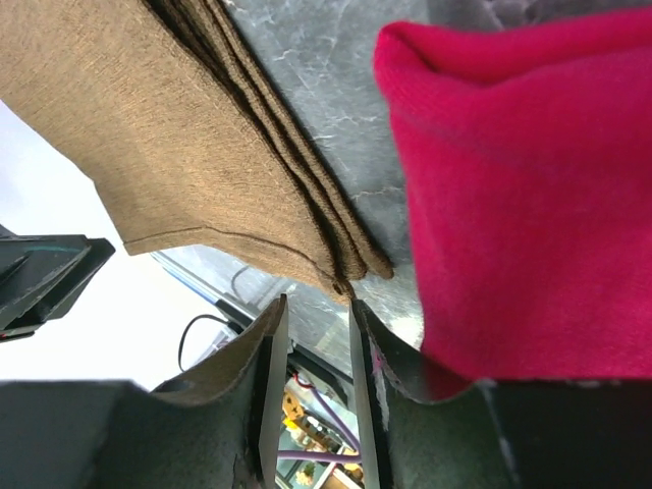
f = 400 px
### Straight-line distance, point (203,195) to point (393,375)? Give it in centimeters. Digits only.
15.2

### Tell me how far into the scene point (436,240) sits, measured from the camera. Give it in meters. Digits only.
0.073

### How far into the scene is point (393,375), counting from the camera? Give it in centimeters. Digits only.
7.5

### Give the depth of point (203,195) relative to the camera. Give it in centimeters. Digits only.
19.9

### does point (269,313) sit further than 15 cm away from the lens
No

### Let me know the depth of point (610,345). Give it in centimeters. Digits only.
6.5

